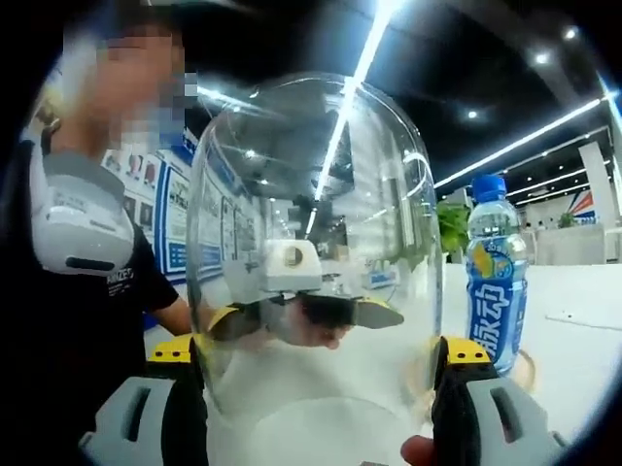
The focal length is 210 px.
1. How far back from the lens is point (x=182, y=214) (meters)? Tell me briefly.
In this image, the depth of point (x=182, y=214) is roughly 1.95 m.
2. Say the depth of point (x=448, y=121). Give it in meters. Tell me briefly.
Point (x=448, y=121) has a depth from the camera of 2.36 m.
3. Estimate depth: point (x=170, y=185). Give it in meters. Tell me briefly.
From the lens, point (x=170, y=185) is about 1.68 m away.
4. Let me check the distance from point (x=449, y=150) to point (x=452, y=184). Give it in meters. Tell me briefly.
From point (x=449, y=150) to point (x=452, y=184) it is 1.39 m.
